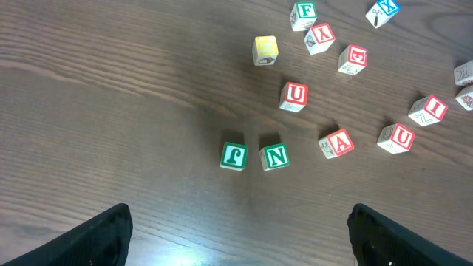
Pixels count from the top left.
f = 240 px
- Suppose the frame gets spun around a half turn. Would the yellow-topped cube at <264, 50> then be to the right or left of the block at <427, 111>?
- Right.
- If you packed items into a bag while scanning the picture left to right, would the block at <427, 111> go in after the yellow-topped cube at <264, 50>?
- Yes.
